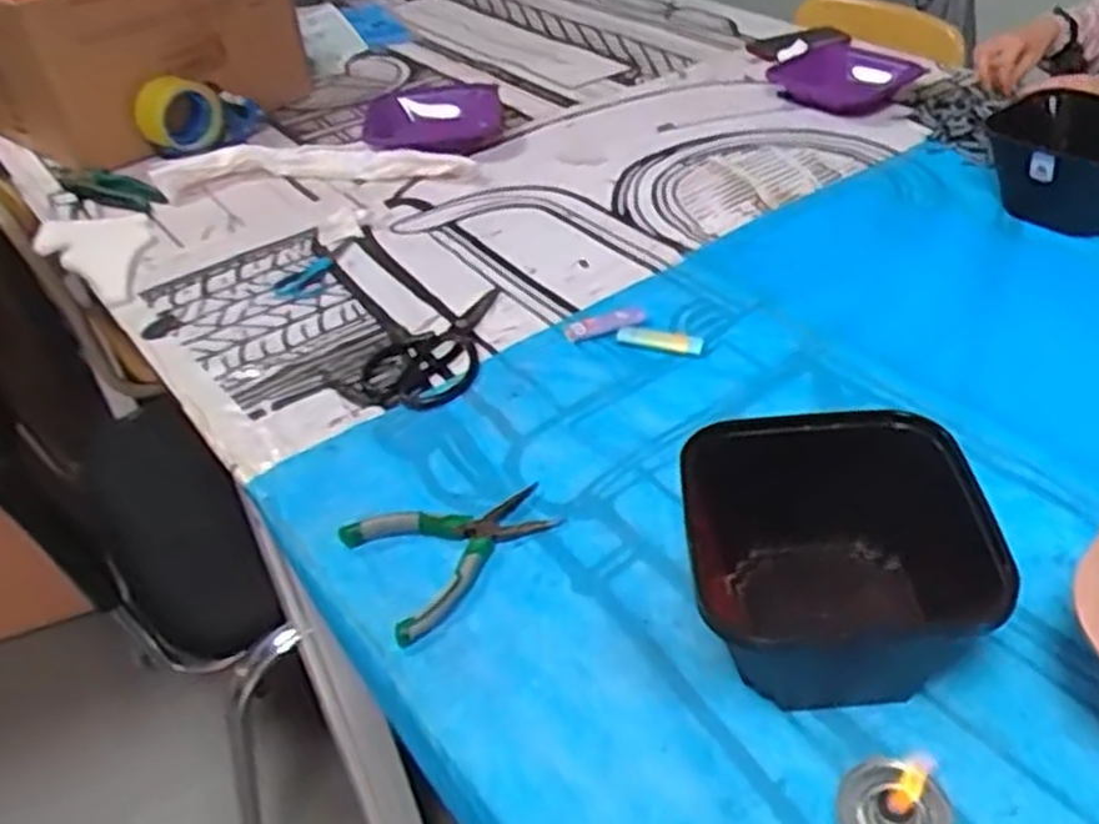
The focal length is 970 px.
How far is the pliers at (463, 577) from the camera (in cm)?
72.8
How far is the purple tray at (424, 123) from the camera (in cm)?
155.2
